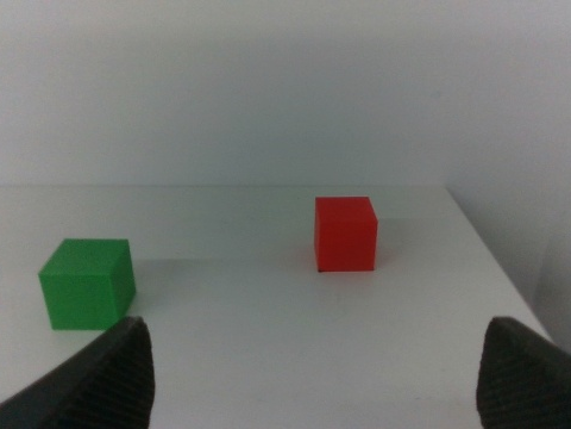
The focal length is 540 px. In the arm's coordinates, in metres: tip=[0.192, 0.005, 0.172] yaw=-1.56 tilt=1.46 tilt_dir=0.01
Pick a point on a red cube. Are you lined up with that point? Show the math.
Red cube: at (344, 213)
Where the gripper would land if lowered vertically: below the image
Gap right in the image ≈ 0.047 m
Gap up in the image ≈ 0.333 m
Image right, in the arm's axes = (cos(yaw), sin(yaw)) = (cos(-1.56), sin(-1.56)) = (0.011, -1.000)
Image up, in the arm's axes = (-sin(yaw), cos(yaw)) = (1.000, 0.011)
Move = gap right × image right + gap up × image up = 0.047 × (0.011, -1.000) + 0.333 × (1.000, 0.011) = (0.334, -0.043) m
New position = tip + move = (0.192, 0.005) + (0.334, -0.043) = (0.526, -0.038) m
Length of the move = √(0.334² + (-0.043)²) = 0.337 m
Lined up (within 0.02 m)? 0.337 ≥ 0.02, so no
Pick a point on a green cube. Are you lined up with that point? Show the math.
Green cube: at (86, 274)
Where the gripper would land if lowered vertically: below the image
Gap right in the image ≈ -0.147 m
Gap up in the image ≈ 0.236 m
Image right, in the arm's axes = (cos(yaw), sin(yaw)) = (cos(-1.56), sin(-1.56)) = (0.011, -1.000)
Image up, in the arm's axes = (-sin(yaw), cos(yaw)) = (1.000, 0.011)
Move = gap right × image right + gap up × image up = -0.147 × (0.011, -1.000) + 0.236 × (1.000, 0.011) = (0.234, 0.150) m
New position = tip + move = (0.192, 0.005) + (0.234, 0.150) = (0.426, 0.155) m
Length of the move = √(0.234² + 0.150²) = 0.278 m
Lined up (within 0.02 m)? 0.278 ≥ 0.02, so no
